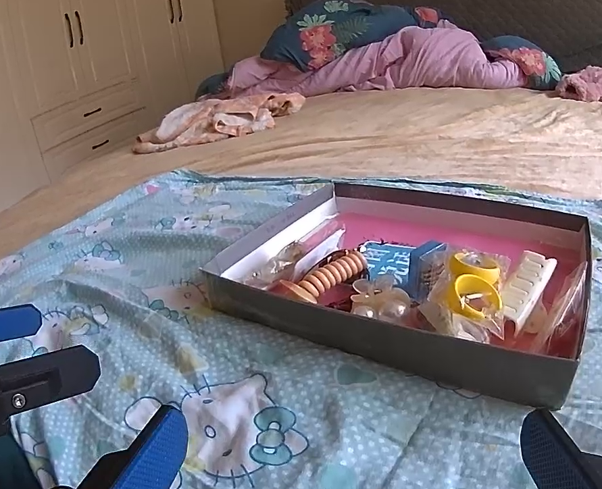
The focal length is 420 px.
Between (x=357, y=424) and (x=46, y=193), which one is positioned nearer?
(x=357, y=424)

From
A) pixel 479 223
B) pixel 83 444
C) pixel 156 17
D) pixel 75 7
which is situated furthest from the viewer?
pixel 156 17

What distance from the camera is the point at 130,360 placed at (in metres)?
0.32

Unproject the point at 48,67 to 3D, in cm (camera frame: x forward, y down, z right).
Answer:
(182.2, -100.7, -140.6)

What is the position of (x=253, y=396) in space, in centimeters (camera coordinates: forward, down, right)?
(26.5, 10.1, -3.4)

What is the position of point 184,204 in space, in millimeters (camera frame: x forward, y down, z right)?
(636, -65, -185)

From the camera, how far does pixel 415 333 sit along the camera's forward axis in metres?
0.24

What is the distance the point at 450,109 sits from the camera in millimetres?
1054

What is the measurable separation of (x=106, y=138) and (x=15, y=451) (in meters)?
2.37

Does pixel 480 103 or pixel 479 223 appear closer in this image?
pixel 479 223

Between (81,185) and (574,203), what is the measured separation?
1094 mm

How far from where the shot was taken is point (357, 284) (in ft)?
1.01

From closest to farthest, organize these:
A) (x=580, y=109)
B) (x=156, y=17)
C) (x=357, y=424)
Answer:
(x=357, y=424) → (x=580, y=109) → (x=156, y=17)

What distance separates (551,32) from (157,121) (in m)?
2.35

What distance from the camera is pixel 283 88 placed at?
156.7cm

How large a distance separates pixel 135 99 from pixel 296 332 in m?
2.54

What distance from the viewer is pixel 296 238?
457 millimetres

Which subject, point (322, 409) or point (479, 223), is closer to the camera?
point (322, 409)

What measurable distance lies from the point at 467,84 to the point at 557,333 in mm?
1370

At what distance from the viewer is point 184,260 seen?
47.0cm

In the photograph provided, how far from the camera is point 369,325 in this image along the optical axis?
10.06 inches

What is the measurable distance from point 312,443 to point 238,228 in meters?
0.31

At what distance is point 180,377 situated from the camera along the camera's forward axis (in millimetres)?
298
